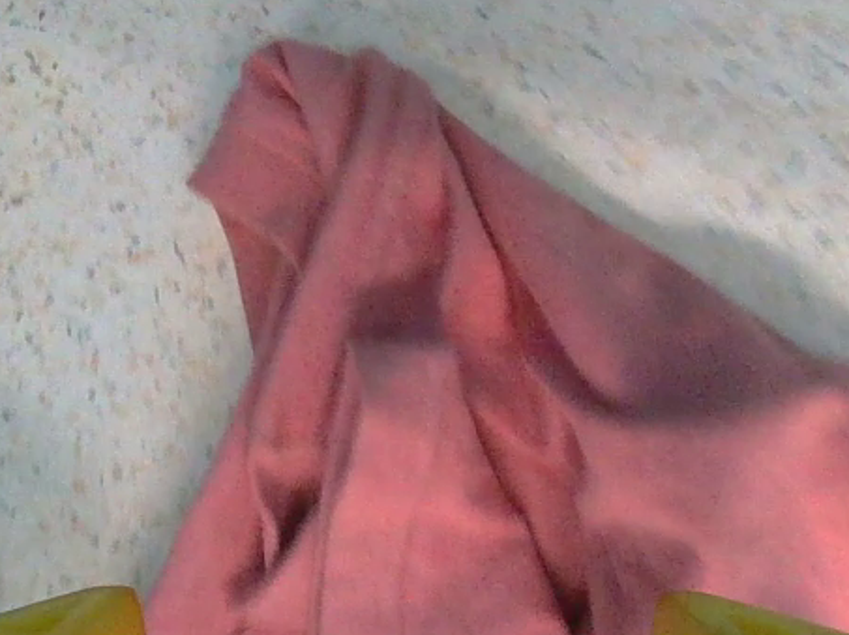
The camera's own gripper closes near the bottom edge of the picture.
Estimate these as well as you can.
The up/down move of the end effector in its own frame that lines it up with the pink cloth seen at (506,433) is 2.2 centimeters down.
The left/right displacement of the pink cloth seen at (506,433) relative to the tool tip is 2.7 centimeters to the right.
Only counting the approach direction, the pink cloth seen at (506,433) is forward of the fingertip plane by 8.2 centimeters.
